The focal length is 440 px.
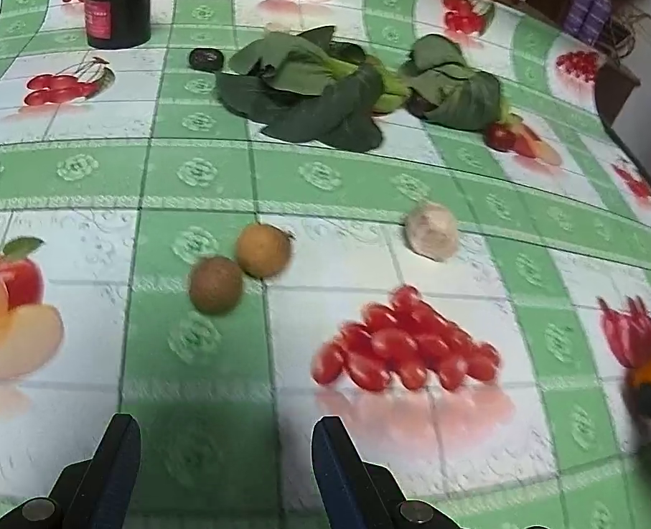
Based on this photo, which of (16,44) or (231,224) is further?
(16,44)

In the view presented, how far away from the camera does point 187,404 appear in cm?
15.1

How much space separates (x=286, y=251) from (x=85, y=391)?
3.96 inches

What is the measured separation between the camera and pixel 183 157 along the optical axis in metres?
0.234

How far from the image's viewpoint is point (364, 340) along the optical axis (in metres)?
0.190

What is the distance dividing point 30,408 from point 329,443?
0.114m

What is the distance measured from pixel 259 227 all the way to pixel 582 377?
0.194 meters

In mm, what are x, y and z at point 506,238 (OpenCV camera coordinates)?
(116, -19, 267)

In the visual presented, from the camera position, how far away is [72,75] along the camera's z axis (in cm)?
27.6

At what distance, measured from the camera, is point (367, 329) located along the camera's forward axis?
7.62 inches

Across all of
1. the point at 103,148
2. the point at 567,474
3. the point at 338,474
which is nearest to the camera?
the point at 338,474

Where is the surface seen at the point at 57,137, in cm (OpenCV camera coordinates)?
(-15.6, -8.3, 22.5)

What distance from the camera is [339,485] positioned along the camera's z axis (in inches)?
3.47

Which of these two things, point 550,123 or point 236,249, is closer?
point 236,249

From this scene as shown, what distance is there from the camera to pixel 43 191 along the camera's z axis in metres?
0.196

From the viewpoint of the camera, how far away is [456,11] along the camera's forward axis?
43.9 centimetres

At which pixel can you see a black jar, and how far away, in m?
(119, 16), 0.290 m

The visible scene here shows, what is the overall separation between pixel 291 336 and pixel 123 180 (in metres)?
0.122
